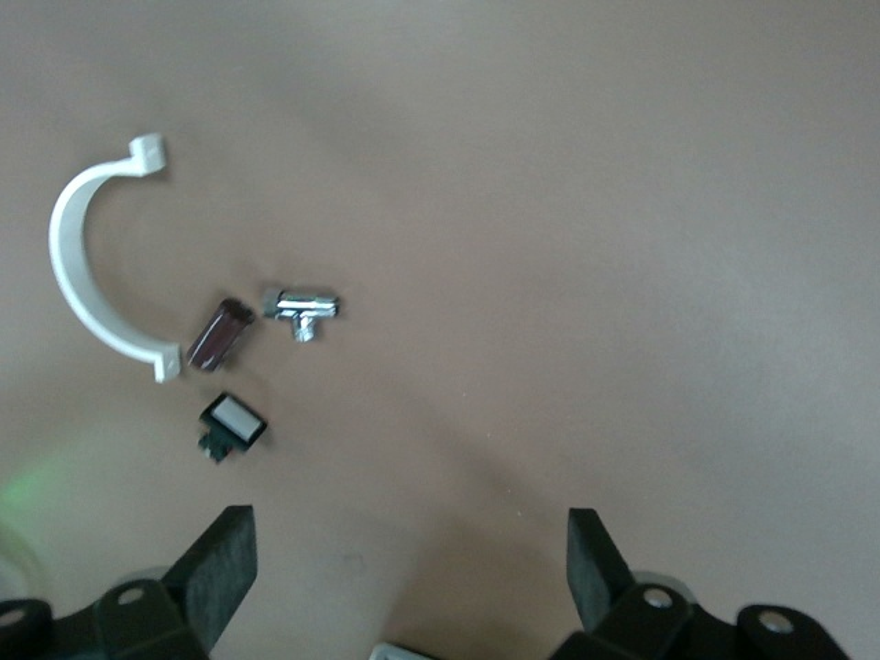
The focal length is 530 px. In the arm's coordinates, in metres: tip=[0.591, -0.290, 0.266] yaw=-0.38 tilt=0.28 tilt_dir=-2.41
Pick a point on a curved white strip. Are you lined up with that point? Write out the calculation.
Curved white strip: pixel (87, 301)
Going straight down, the gripper lands at: (473, 299)
Offset right in the picture ≈ -0.326 m
Offset up in the picture ≈ -0.002 m
Picture right, in the arm's axes = (cos(yaw), sin(yaw)) = (cos(-0.38), sin(-0.38)) = (0.929, -0.371)
Picture up, in the arm's axes = (-sin(yaw), cos(yaw)) = (0.371, 0.929)
Move = offset right × picture right + offset up × picture up = -0.326 × (0.929, -0.371) + (-0.002) × (0.371, 0.929) = (-0.304, 0.119) m
Goal = tip + move = (0.591, -0.290) + (-0.304, 0.119) = (0.287, -0.171) m
Length of the move = √((-0.304)² + 0.119²) = 0.326 m
Lined up (within 0.02 m)? 0.326 ≥ 0.02, so no
